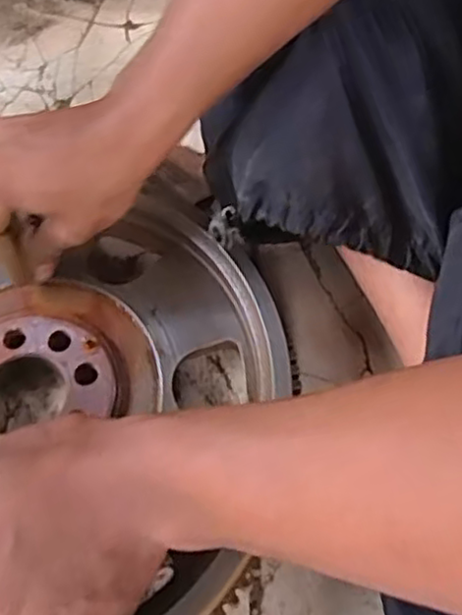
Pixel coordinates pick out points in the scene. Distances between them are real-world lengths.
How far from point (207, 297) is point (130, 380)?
72 mm

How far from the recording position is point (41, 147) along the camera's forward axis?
1.233 ft

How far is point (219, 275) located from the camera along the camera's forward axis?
17.43 inches

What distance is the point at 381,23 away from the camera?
1.202 ft

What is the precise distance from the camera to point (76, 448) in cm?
32.2

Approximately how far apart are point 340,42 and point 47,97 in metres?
0.31

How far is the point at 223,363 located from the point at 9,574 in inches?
7.36

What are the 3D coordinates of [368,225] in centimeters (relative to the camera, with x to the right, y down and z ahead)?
(7.6, -4.8, 38.1)

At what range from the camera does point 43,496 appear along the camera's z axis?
0.32m

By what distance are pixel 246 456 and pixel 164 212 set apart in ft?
0.76

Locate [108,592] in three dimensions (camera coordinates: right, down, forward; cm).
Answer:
(-5.5, 12.3, 32.0)

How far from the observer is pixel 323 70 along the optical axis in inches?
14.77

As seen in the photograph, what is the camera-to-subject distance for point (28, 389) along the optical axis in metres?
0.44

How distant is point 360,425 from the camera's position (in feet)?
0.78

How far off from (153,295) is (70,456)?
15.1 centimetres

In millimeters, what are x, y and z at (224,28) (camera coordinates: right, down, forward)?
(-3, -146, 337)

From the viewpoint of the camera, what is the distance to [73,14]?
0.63m

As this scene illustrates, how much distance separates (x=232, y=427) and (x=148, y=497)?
57mm
